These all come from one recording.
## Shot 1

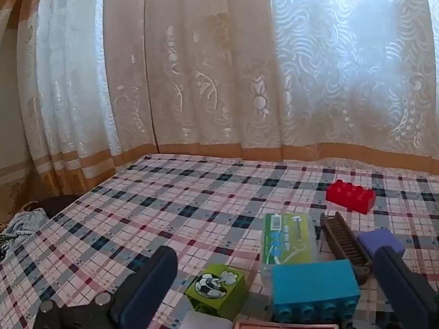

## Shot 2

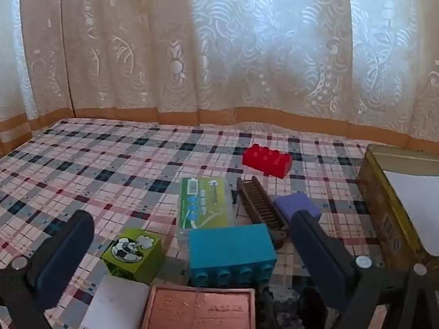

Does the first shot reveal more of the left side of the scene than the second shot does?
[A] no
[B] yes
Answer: B
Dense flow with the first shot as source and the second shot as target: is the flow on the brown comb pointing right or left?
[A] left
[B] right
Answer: A
